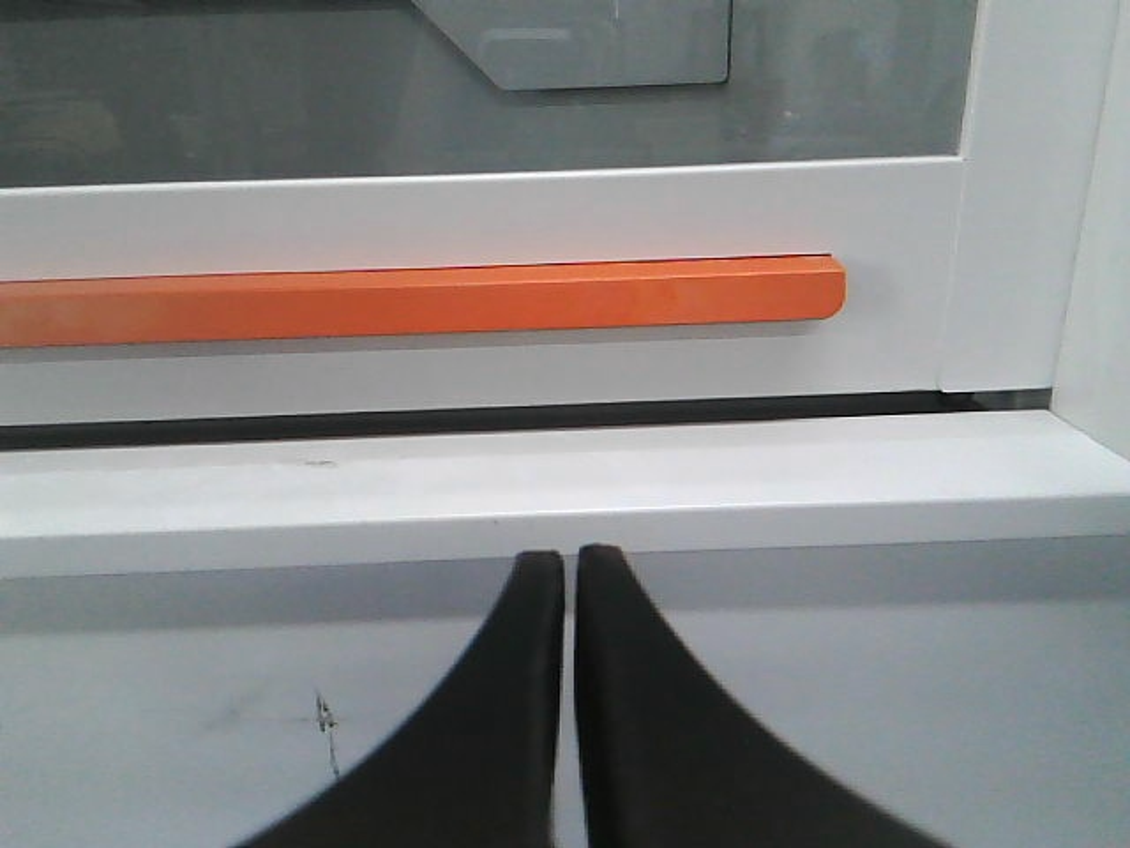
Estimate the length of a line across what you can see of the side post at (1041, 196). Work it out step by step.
True span ≈ 5.2 cm
Endpoints: (963, 189), (1086, 201)
Span in the image = √((1086 − 963)² + (201 − 189)²) = 124 px
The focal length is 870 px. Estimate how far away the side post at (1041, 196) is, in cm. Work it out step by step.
Depth = focal length × true span / span in the image = 870 × 5.2 / 124 = 36.5 cm
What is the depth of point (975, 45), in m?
0.348
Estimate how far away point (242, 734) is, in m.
0.400
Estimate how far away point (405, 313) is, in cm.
36.9
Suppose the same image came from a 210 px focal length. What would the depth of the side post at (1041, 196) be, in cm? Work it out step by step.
Depth = focal length × true span / span in the image = 210 × 5.2 / 124 = 8.8 cm
